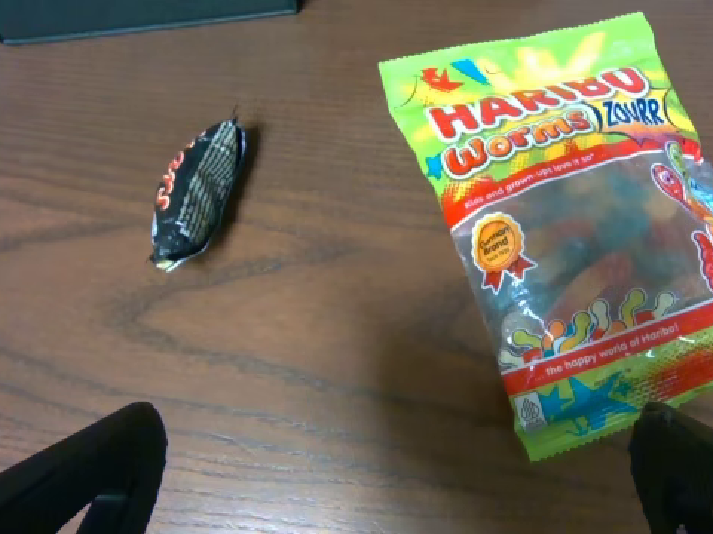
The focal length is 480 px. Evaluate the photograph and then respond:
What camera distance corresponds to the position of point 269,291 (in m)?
0.223

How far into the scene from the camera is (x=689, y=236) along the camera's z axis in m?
0.179

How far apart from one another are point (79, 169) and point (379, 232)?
162 mm

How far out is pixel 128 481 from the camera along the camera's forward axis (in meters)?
0.086

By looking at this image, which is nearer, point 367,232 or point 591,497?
point 591,497

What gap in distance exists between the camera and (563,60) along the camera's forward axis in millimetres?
231

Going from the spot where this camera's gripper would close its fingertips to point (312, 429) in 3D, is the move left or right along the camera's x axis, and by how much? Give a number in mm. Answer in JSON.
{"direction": "left", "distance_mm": 25}

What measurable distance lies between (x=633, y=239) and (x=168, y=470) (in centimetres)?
20.7

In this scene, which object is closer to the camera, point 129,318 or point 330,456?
point 330,456

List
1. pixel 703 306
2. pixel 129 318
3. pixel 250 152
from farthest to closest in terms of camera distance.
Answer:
pixel 250 152 > pixel 129 318 > pixel 703 306

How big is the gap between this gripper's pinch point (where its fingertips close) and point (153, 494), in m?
0.047

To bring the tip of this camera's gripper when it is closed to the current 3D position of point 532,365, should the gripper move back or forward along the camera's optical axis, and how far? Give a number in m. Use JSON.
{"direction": "forward", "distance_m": 0.084}

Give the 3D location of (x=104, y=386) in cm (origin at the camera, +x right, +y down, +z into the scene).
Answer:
(-10.8, 5.1, 21.6)

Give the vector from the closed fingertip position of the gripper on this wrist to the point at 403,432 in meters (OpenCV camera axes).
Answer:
(0.012, 0.032, 0.099)

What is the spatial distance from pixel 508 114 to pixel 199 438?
19.3 cm

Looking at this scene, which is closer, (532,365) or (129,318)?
(532,365)

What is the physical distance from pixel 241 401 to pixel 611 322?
152 mm

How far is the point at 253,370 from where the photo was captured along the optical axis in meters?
0.211

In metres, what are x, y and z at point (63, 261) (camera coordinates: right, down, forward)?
(-0.140, -0.003, 0.241)

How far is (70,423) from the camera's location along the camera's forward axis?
8.32 inches

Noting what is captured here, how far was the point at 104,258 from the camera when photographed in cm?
24.0

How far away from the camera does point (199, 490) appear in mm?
195

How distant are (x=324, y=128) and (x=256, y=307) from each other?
10.1cm

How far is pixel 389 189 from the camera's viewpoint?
0.775 ft

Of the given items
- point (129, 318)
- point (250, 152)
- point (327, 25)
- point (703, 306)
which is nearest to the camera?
point (703, 306)

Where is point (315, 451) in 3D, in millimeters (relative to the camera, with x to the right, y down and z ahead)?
(-16, 74, 195)

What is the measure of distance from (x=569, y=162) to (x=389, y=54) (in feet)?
0.423
